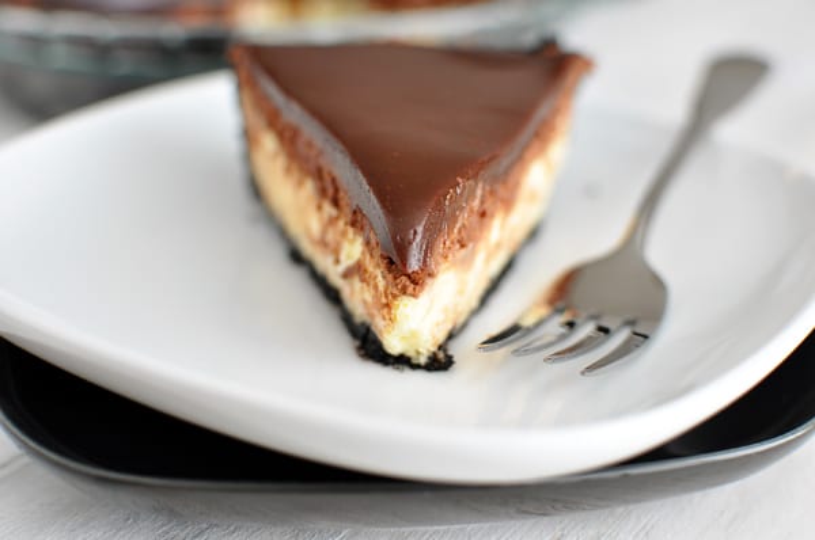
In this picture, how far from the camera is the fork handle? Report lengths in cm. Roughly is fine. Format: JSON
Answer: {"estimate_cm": 42}
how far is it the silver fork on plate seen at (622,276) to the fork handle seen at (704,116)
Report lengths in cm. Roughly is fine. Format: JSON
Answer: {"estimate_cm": 8}
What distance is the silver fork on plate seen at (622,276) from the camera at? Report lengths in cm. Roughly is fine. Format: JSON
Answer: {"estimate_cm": 36}
